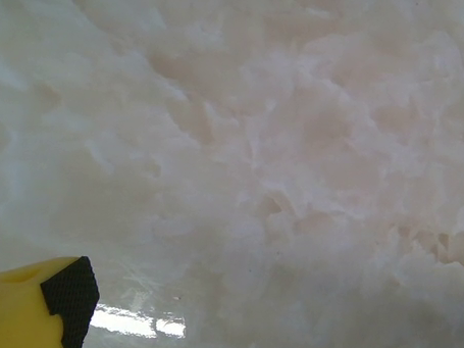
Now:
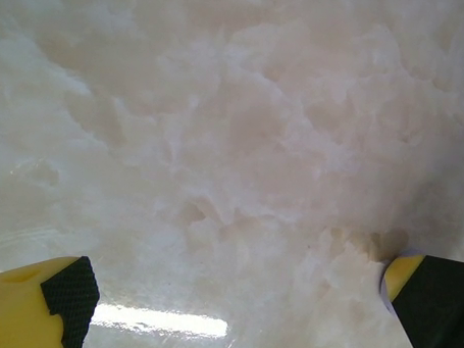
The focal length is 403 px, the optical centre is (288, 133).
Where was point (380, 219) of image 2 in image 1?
[448, 220]
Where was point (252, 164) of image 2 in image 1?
[323, 163]
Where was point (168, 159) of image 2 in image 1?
[250, 157]
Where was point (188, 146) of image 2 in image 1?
[266, 145]
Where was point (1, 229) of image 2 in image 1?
[117, 212]
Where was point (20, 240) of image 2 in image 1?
[131, 223]
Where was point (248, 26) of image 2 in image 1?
[317, 37]
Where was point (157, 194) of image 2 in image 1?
[240, 188]
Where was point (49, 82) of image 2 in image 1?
[155, 90]
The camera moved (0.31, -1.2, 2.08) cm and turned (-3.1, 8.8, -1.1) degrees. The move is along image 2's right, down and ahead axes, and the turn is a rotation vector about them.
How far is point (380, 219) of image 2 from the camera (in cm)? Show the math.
In image 1: (448, 220)
Lens distortion: small
Without the rotation = (448, 220) rotated by (3.1, -8.8, 1.1) degrees = (377, 196)
Shift in y = 196 - 219 = -23 px
Pixels from centre = 196 - 133 = 63 px
Depth = (focal length * move down - pixels from centre * move ahead) / shift = (403 * (-1.2) - 63 * 2.08) / (-23) = (-483.6 - 131.04) / (-23) = -614.64 / (-23) = 26.7 cm
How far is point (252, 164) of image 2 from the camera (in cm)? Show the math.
In image 1: (323, 163)
Lens distortion: small
Without the rotation = (323, 163) rotated by (3.1, -8.8, 1.1) degrees = (261, 141)
Shift in y = 141 - 164 = -23 px
Pixels from centre = 141 - 133 = 8 px
Depth = (focal length * move down - pixels from centre * move ahead) / shift = (403 * (-1.2) - 8 * 2.08) / (-23) = (-483.6 - 16.64) / (-23) = -500.24 / (-23) = 21.7 cm
